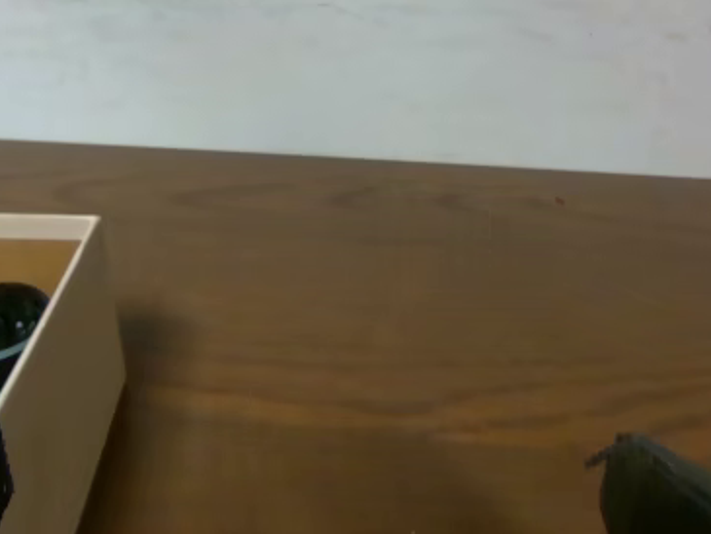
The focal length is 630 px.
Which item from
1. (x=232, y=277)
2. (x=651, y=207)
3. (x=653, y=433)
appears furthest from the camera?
(x=651, y=207)

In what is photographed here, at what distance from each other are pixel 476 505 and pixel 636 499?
8.84 inches

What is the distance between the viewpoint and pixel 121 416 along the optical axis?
32.5 cm

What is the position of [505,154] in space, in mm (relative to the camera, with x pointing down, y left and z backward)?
(-107, -141, -616)

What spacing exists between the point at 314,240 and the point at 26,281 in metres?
0.23

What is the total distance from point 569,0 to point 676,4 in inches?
3.46

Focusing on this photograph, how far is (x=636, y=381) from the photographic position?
380 millimetres

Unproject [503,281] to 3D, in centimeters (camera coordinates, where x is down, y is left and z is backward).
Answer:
(1.0, -10.3, -45.6)

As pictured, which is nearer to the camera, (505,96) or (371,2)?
(371,2)

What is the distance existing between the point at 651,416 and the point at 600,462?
0.05m

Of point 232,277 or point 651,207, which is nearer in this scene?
point 232,277

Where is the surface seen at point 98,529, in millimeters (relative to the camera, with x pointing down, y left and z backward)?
(115, 113, -270)

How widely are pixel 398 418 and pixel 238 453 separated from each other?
0.283 ft

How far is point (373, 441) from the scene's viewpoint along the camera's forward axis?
0.33 m

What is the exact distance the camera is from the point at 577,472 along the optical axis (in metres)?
0.32

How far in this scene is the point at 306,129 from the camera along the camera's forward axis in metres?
0.60

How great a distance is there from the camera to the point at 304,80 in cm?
57.5

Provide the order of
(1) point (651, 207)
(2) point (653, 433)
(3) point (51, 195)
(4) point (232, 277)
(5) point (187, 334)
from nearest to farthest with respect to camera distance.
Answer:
(2) point (653, 433) → (5) point (187, 334) → (4) point (232, 277) → (3) point (51, 195) → (1) point (651, 207)

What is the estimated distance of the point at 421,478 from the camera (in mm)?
309

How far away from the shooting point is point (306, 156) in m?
0.62

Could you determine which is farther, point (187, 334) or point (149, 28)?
point (149, 28)

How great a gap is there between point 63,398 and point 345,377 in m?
0.16

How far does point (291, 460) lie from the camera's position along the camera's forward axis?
0.31 metres
